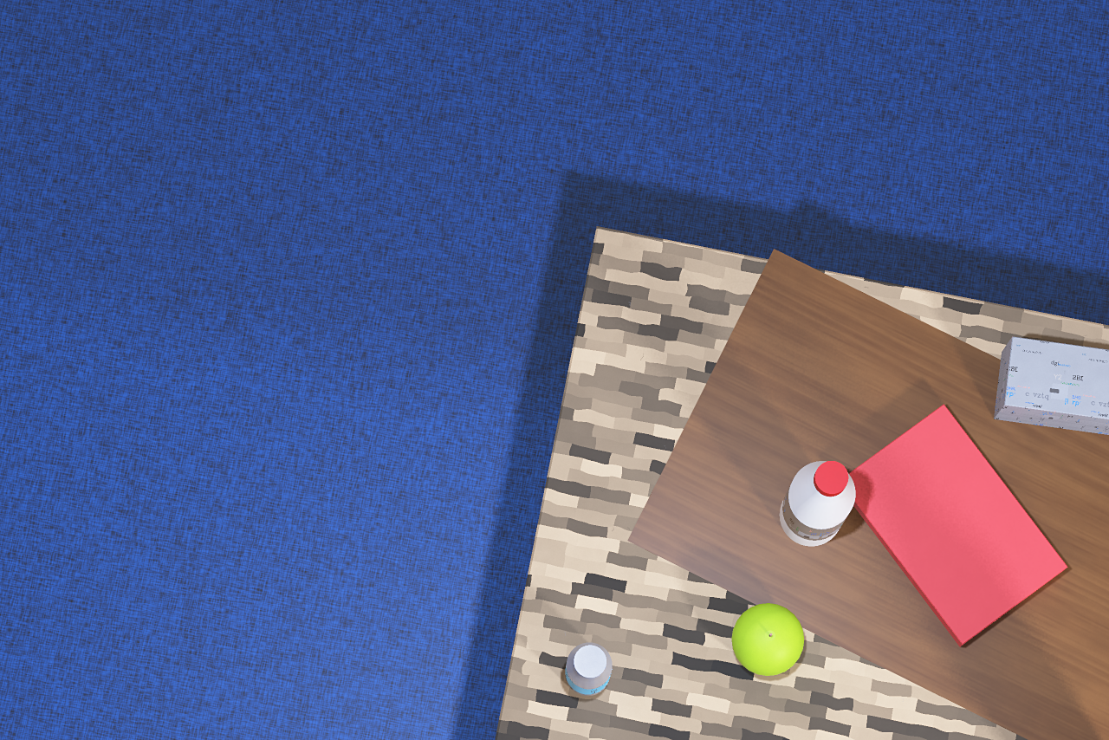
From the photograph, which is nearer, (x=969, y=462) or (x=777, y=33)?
(x=969, y=462)

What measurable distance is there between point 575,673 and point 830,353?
1.352 ft

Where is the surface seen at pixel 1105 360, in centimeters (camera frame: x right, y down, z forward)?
(51.8, -0.9, 356.2)

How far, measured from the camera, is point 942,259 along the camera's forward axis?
170.07 inches

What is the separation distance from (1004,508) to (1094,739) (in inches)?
9.20

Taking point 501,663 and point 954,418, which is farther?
point 501,663

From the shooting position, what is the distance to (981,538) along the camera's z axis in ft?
11.769

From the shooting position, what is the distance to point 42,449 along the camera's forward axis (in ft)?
13.992

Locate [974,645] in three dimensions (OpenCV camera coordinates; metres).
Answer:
(0.398, 0.261, 3.589)

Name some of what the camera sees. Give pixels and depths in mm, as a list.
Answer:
- box (953,525): 3589 mm

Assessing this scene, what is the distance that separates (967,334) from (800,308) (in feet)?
0.532

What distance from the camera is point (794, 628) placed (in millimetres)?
3536

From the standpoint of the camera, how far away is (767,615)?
11.594 ft

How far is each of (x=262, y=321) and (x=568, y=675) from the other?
3.033ft

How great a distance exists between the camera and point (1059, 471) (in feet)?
11.881

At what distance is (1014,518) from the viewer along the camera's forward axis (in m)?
3.591

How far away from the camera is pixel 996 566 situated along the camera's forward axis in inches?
141.04
